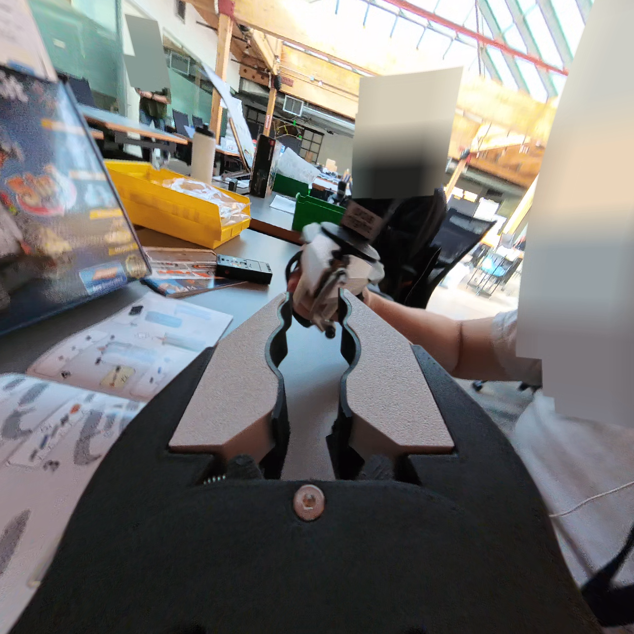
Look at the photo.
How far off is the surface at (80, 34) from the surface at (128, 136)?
Looks like 383.5cm.
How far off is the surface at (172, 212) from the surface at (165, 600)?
Looks like 65.8cm.
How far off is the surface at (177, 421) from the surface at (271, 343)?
Looks like 3.8cm.
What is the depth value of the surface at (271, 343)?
The depth is 9.6cm.
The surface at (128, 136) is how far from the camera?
Somewhere near 213.4cm.
